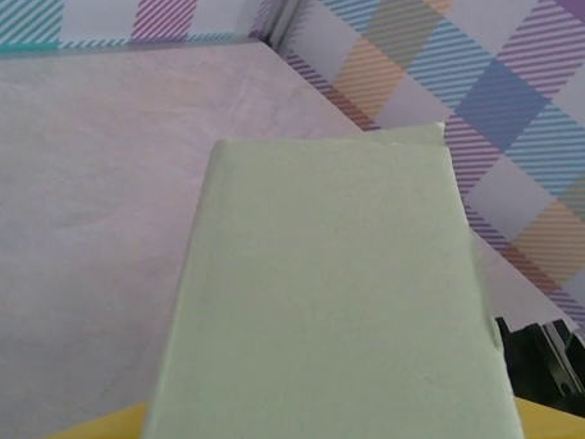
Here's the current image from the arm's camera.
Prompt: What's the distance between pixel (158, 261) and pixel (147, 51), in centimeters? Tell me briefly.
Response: A string stretched from pixel (158, 261) to pixel (147, 51) would measure 29.5 centimeters.

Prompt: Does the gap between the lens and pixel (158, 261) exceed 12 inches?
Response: yep

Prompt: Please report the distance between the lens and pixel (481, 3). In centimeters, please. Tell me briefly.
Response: The range from the camera to pixel (481, 3) is 60.8 centimeters.

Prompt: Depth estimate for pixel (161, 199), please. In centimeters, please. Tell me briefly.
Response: In camera coordinates, pixel (161, 199) has a depth of 42.7 centimeters.

